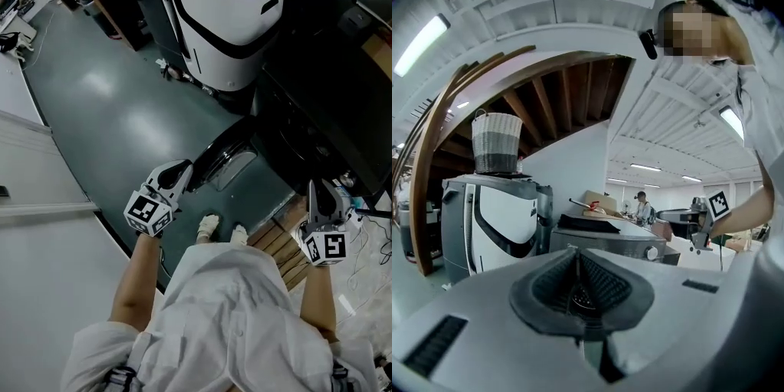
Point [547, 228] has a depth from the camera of five feet.
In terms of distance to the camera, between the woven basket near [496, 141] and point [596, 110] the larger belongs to point [596, 110].
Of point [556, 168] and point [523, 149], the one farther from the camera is point [556, 168].
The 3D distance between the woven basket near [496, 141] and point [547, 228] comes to four feet.
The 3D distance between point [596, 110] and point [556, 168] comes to four feet.
